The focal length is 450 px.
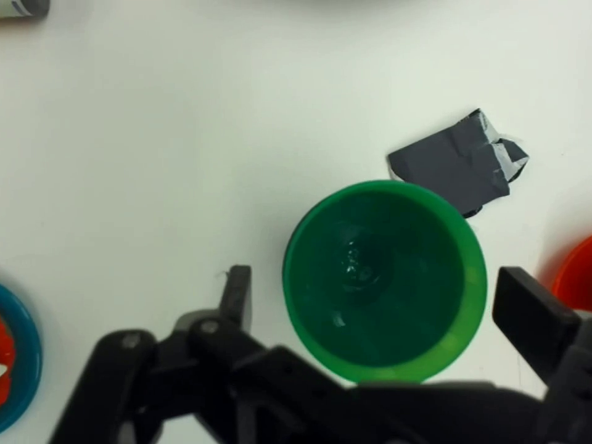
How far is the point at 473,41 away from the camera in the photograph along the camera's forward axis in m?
0.269

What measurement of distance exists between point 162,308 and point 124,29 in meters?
0.164

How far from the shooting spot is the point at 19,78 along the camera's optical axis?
25.7 cm

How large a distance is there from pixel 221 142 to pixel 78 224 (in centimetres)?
9.6

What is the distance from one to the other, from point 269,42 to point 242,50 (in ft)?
0.054

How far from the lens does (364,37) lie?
26.6 cm

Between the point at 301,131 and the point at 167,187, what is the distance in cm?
8.5

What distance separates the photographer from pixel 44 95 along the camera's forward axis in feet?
0.845

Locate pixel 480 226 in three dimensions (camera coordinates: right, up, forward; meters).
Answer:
(0.109, -0.003, 0.272)

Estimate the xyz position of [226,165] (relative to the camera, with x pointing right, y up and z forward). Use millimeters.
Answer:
(-41, 33, 264)

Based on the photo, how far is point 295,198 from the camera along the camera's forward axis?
0.873 feet

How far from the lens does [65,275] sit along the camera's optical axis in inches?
10.23

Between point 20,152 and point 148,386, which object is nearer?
point 148,386

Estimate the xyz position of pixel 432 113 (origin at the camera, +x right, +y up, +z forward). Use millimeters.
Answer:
(80, 64, 269)

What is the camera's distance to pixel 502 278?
0.153 metres

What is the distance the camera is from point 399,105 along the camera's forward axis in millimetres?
268

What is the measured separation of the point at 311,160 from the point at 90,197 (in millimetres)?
130

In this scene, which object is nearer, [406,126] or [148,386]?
[148,386]

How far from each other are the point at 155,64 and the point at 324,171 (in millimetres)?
116

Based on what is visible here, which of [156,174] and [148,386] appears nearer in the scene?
[148,386]

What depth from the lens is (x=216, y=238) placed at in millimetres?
264
